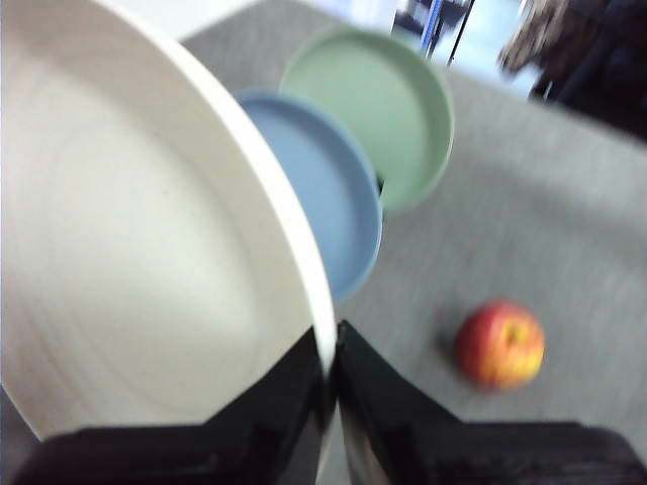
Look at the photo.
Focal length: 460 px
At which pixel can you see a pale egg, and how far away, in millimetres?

I don't see any pale egg in this image.

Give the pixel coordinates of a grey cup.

I don't see a grey cup.

Camera distance of the spot at pixel x=288, y=73?

497 millimetres

Does this frame include the plate? (yes/no)

Yes

